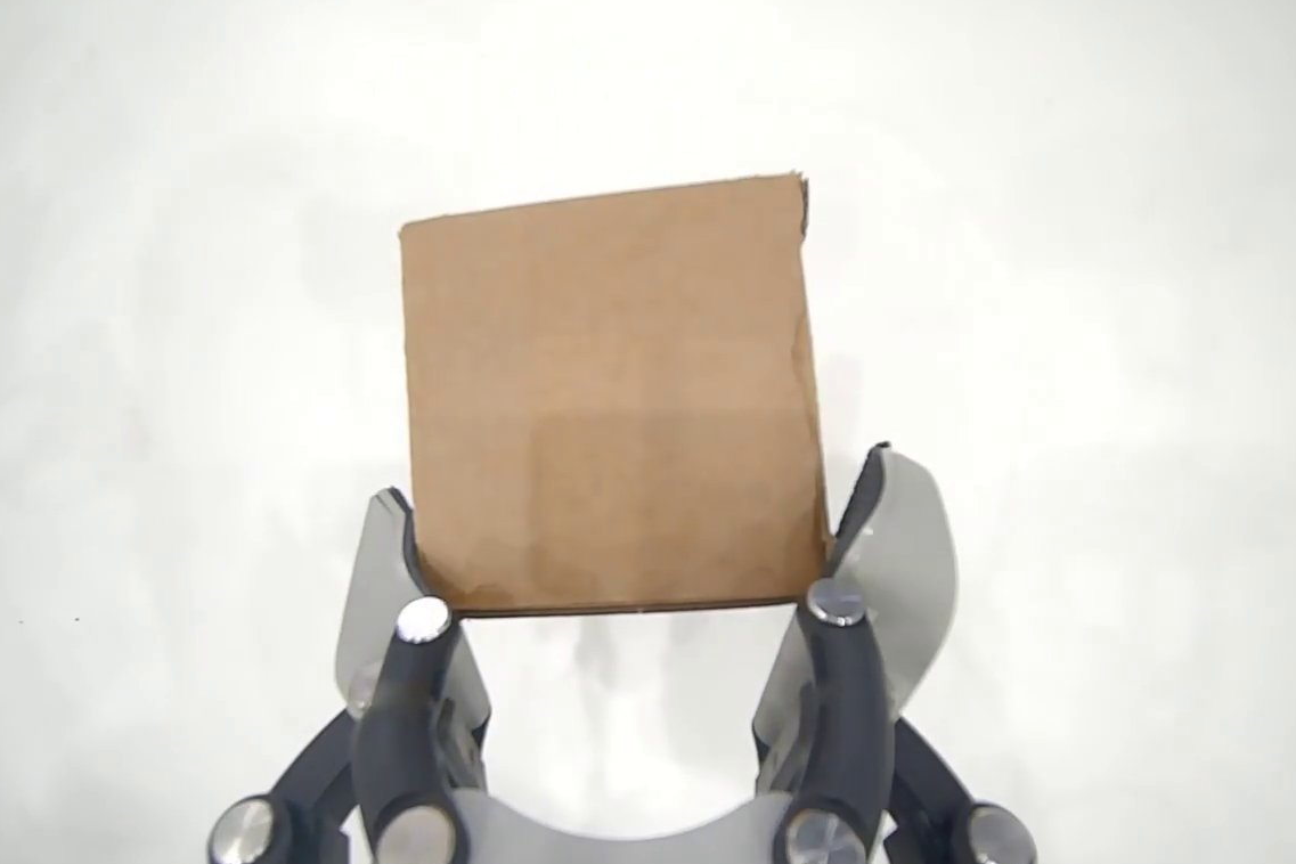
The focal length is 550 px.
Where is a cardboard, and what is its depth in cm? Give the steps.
Pixel: (614, 421)
Opposite edges: (600, 197), (626, 609)
Size in pixels = √((626 − 600)² + (609 − 197)²) = 413 px
Real size ≈ 8.0 cm
Distance = focal length × real size / size in pixels = 550 × 8.0 / 413 = 10.7 cm
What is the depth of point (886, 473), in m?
0.096
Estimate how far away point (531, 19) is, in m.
0.205
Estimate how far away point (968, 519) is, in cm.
18.1
